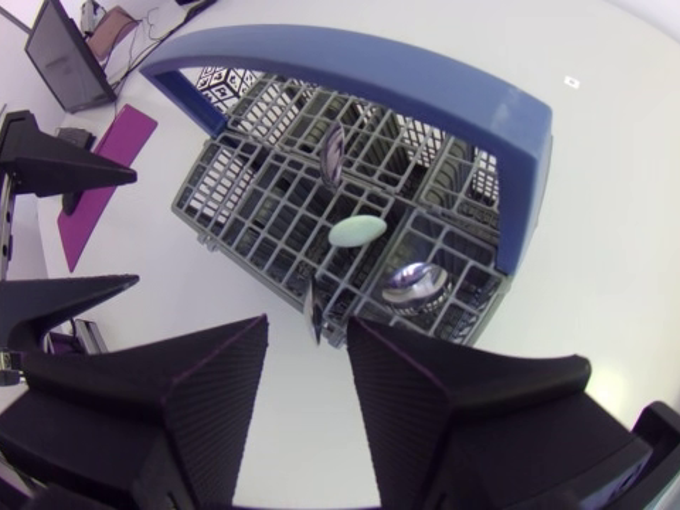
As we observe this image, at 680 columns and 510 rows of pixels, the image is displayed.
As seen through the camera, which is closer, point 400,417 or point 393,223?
point 400,417

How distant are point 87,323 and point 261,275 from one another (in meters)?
0.42

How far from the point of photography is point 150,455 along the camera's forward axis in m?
0.03

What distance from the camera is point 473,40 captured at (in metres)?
0.31

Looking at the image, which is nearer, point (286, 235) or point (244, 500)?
point (286, 235)

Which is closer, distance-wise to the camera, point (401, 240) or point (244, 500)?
point (401, 240)

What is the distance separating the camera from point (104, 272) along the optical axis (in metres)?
0.42

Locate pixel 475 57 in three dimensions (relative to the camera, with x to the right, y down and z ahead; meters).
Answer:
(0.163, -0.225, 0.299)

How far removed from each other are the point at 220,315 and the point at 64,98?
1162 millimetres

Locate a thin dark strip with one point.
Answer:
(316, 309)

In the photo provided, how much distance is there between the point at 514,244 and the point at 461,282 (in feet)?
0.12

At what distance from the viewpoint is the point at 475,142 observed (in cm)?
6.4

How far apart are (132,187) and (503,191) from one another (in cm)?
55.6

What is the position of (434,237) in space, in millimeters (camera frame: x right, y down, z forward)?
(44, -8, 147)

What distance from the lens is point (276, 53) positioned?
0.249 feet

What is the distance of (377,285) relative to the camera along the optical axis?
149 millimetres

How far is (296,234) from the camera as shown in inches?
6.84

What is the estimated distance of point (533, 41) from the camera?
0.28m
